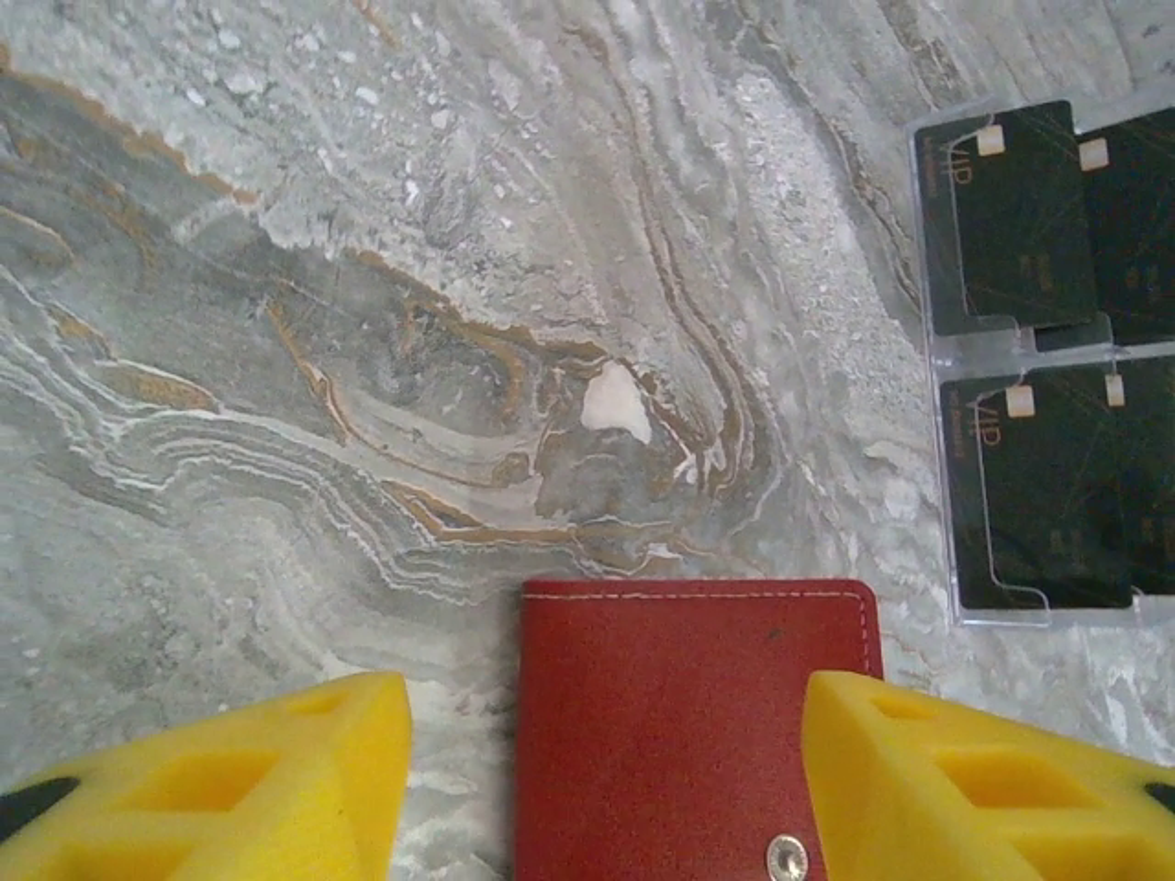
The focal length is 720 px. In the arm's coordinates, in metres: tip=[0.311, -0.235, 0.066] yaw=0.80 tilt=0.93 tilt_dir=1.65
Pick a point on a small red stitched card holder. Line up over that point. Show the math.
Small red stitched card holder: at (658, 769)
Where the gripper would land: (419, 675)
Error right in the image: about 0.039 m
Error up in the image: about -0.018 m
Image right, in the arm's axes = (cos(yaw), sin(yaw)) = (cos(0.80), sin(0.80)) = (0.697, 0.717)
Image up, in the arm's axes = (-sin(yaw), cos(yaw)) = (-0.717, 0.697)
Move = error right * image right + error up * image up = 0.039 * (0.697, 0.717) + (-0.018) * (-0.717, 0.697) = (0.040, 0.015) m
Target = tip + move = (0.311, -0.235) + (0.040, 0.015) = (0.351, -0.220) m
Distance to move = sqrt(0.040^2 + 0.015^2) = 0.043 m
Lined up before moving (within 0.02 m)? 0.043 >= 0.02, so no
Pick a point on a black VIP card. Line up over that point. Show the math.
Black VIP card: at (1128, 156)
Where the gripper would land: (419, 675)
Error right in the image: about 0.242 m
Error up in the image: about 0.174 m
Image right, in the arm's axes = (cos(yaw), sin(yaw)) = (cos(0.80), sin(0.80)) = (0.697, 0.717)
Image up, in the arm's axes = (-sin(yaw), cos(yaw)) = (-0.717, 0.697)
Move = error right * image right + error up * image up = 0.242 * (0.697, 0.717) + 0.174 * (-0.717, 0.697) = (0.044, 0.295) m
Target = tip + move = (0.311, -0.235) + (0.044, 0.295) = (0.355, 0.060) m
Distance to move = sqrt(0.044^2 + 0.295^2) = 0.298 m
Lined up before moving (within 0.02 m)? 0.298 >= 0.02, so no
